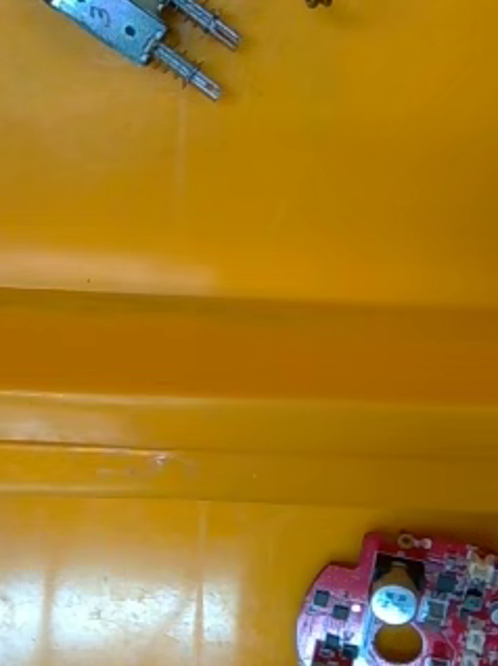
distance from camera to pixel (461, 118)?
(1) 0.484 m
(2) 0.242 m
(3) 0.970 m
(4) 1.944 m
(2) 0.242 m
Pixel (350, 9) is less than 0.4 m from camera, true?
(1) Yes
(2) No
(1) Yes
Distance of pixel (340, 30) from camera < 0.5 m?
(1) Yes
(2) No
(1) Yes
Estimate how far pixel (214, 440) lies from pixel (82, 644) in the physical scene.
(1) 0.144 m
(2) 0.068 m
(1) 0.144 m
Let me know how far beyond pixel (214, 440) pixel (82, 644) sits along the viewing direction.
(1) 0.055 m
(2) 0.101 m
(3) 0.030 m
(2) 0.101 m
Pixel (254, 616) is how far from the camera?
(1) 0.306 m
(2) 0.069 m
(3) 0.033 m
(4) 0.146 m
(1) 0.306 m
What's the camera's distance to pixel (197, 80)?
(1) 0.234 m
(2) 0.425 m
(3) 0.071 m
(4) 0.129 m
(1) 0.234 m
